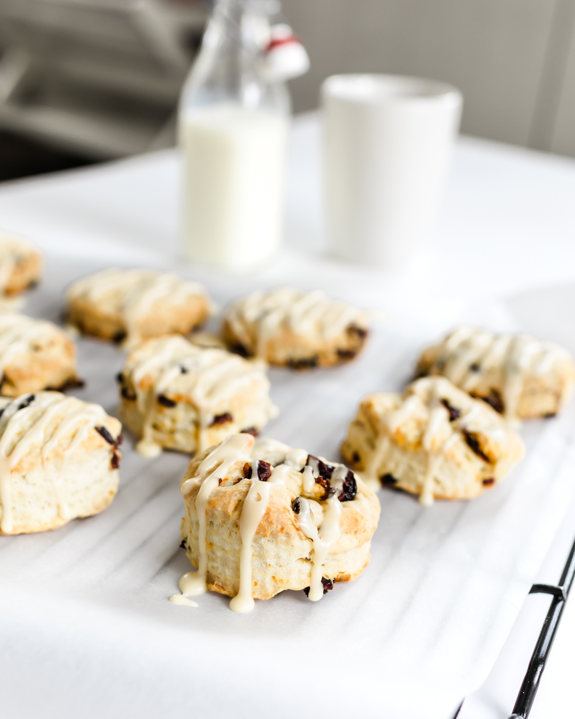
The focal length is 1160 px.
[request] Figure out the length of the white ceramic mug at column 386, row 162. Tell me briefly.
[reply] close to 10.0 cm
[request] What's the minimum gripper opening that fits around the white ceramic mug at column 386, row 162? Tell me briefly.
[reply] It measures about 6.5 cm.
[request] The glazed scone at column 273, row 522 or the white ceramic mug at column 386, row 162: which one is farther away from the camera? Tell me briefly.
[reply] The white ceramic mug lies farther out.
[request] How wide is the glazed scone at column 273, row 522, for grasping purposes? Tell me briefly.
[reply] 6.4 cm
